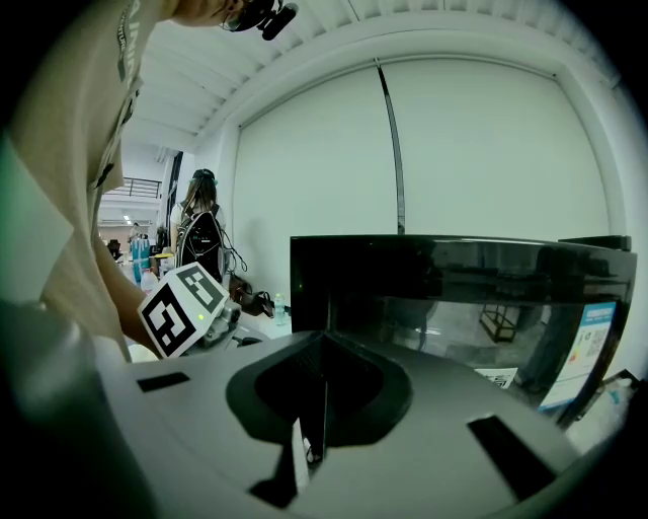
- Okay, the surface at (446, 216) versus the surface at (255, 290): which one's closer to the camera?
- the surface at (446, 216)
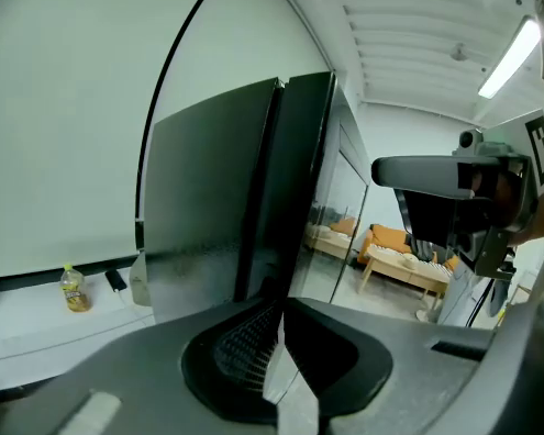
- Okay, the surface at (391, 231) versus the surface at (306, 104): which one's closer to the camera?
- the surface at (306, 104)
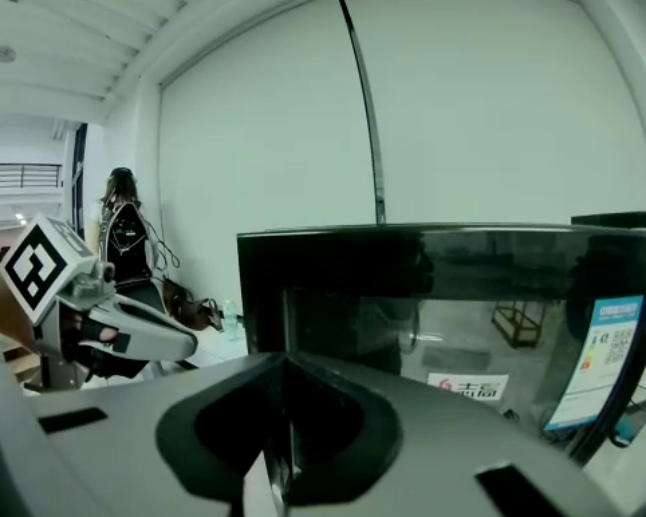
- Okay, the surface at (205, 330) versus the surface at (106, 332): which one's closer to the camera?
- the surface at (106, 332)
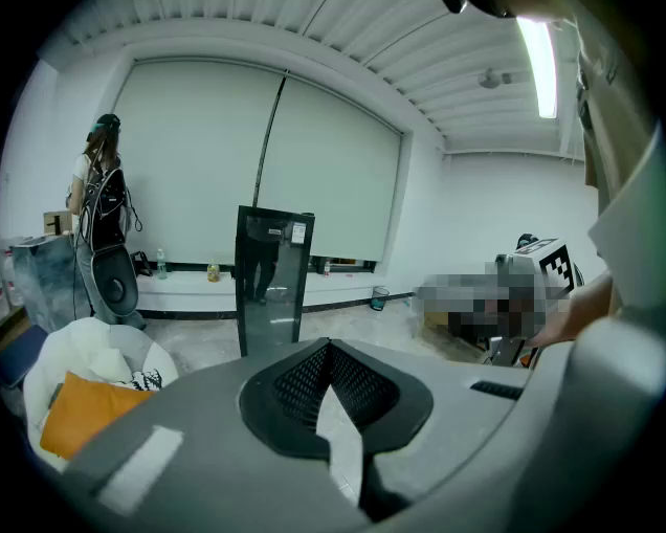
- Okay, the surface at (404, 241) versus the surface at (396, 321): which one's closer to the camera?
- the surface at (396, 321)
